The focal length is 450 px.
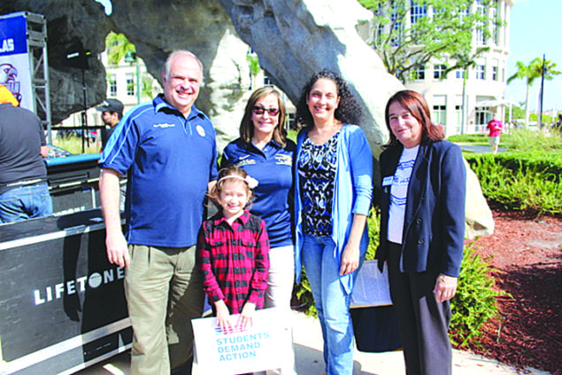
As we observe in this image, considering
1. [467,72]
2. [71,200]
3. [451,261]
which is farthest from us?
[467,72]

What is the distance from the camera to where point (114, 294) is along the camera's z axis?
3092mm

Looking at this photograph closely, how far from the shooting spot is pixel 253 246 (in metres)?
2.63

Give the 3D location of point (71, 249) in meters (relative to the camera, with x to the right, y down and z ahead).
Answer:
(-1.30, 0.38, 2.79)

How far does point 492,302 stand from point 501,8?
5269cm

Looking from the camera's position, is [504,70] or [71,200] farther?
[504,70]

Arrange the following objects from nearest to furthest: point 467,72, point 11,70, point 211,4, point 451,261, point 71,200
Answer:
1. point 451,261
2. point 71,200
3. point 11,70
4. point 211,4
5. point 467,72

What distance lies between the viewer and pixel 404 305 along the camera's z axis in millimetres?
2633

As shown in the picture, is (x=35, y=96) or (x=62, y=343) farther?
(x=35, y=96)

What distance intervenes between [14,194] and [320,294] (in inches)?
123

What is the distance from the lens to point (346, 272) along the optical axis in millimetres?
2688

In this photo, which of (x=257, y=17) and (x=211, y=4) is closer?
(x=257, y=17)

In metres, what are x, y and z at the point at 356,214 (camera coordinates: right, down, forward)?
(0.45, 0.16, 2.68)

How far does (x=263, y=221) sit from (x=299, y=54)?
4.03 m

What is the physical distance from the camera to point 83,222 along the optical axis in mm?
3021

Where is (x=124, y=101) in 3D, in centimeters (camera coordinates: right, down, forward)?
(-1713, -939, 4928)

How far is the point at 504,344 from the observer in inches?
139

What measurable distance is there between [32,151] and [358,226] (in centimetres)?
350

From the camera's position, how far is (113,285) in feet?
10.1

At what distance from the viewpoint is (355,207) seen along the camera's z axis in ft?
8.84

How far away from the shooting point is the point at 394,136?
9.30 ft

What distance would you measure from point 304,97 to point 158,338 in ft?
5.74

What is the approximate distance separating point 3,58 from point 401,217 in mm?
9546
